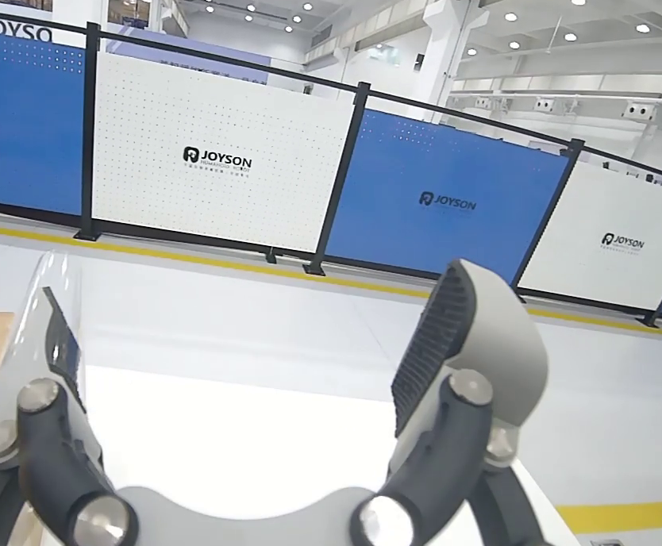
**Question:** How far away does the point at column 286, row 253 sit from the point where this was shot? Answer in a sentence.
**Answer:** It's about 2.55 meters away.

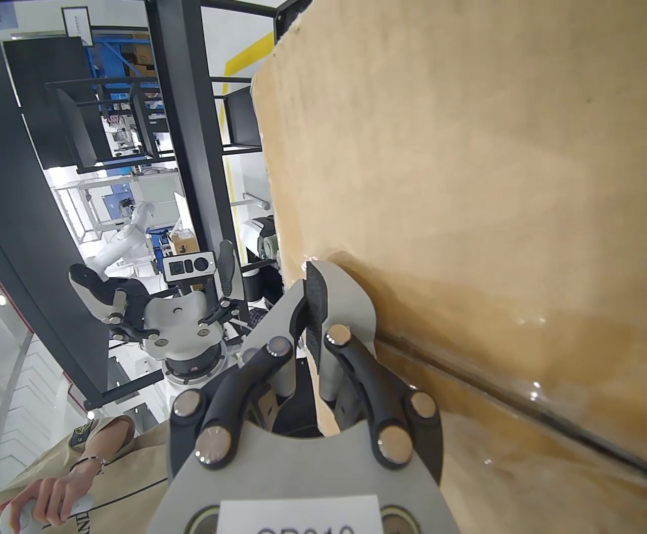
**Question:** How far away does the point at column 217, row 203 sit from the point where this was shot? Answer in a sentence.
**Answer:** It's about 0.45 meters away.

